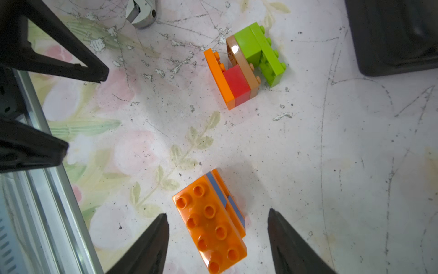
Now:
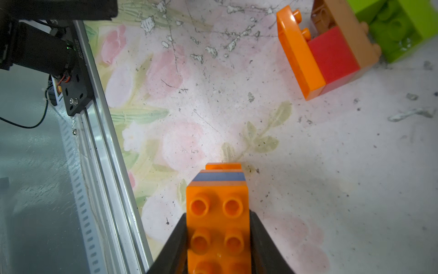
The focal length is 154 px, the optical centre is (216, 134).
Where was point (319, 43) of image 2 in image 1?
[229, 73]
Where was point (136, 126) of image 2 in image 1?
[84, 138]
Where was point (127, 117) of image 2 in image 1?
[72, 130]
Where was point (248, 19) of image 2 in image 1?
[187, 51]
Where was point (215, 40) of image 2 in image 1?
[163, 65]
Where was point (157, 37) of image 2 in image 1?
[107, 57]
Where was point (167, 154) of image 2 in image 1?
[119, 161]
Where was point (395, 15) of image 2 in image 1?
[265, 62]
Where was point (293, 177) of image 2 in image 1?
[224, 163]
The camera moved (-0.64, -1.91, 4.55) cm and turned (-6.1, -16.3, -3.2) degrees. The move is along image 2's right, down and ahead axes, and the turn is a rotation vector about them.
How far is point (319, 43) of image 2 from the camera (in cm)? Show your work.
Match in image 1: (229, 73)
Lens distortion: small, but non-square pixels can throw off triangulation
Estimated depth: about 10.4 cm
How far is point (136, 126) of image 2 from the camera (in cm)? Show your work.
Match in image 1: (84, 138)
Lens distortion: small
Without the rotation = (84, 138) rotated by (6.1, 16.3, 3.2) degrees = (146, 117)
Disparity in x = 146 - 136 = 10 px
Pixels from centre = 146 - 216 = -70 px
Depth = (focal length * move right - pixels from centre * move ahead) / disparity = (154 * (-0.64) - (-70) * 4.55) / 10 = (-98.56 - (-318.5)) / 10 = 219.94 / 10 = 22.0 cm
